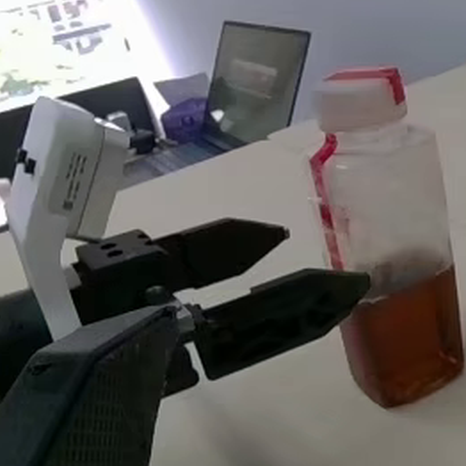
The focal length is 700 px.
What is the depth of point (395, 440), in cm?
33.3
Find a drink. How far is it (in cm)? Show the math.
Pixel: (399, 337)
Endpoints: (351, 367), (459, 321)
Apparent size = √((459 - 351)² + (367 - 321)²) = 117 px
Actual size ≈ 6.0 cm
Distance from the camera = focal length × actual size / apparent size = 700 × 6.0 / 117 = 35.9 cm
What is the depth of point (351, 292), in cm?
30.5
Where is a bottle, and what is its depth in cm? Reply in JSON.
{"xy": [376, 168], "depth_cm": 31.3}
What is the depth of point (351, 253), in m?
0.332
